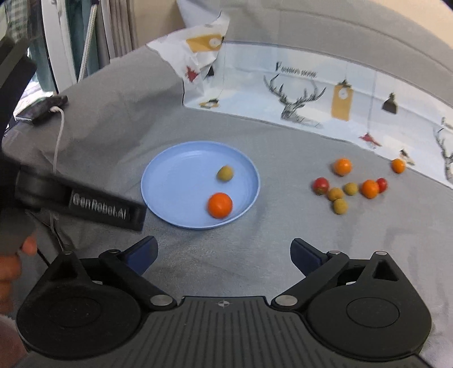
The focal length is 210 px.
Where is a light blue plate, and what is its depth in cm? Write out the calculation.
Pixel: (180, 180)
Opposite edges: (141, 185), (260, 185)
Span in pixels = 260 - 141 = 119 px
Physical span ≈ 19.2 cm
Depth = focal length × physical span / span in pixels = 210 × 19.2 / 119 = 33.9 cm
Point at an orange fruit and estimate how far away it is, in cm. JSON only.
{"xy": [342, 166], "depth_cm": 37.9}
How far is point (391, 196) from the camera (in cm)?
34.9
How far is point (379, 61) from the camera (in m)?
0.408
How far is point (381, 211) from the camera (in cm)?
32.5
